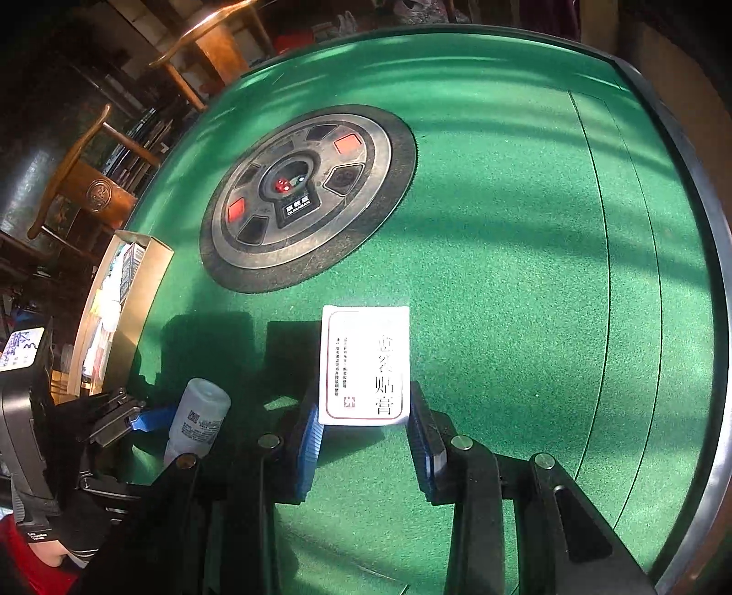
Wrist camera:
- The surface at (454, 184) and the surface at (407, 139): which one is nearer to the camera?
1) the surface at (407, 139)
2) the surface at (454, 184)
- 2)
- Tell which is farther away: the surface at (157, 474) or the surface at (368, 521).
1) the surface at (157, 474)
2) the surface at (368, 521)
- 1)
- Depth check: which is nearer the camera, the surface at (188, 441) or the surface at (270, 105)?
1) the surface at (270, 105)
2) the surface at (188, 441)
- 2)
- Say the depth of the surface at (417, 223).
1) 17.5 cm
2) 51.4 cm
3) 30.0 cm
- 1)
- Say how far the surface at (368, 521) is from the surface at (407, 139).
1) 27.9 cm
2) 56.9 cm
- 1)
